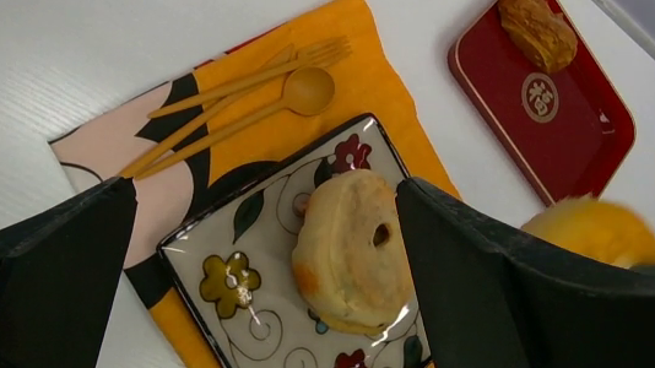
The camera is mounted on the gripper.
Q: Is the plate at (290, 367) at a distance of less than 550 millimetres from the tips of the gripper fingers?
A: Yes
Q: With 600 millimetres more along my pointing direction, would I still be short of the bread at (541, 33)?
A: No
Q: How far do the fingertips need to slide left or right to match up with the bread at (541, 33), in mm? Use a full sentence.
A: The side-to-side move that centers the gripper on the bread at (541, 33) is 271 millimetres to the right.
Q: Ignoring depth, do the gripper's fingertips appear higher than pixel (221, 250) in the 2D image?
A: Yes.
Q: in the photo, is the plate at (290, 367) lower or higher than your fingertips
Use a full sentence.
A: In the photo, the plate at (290, 367) appears lower than the fingertips.
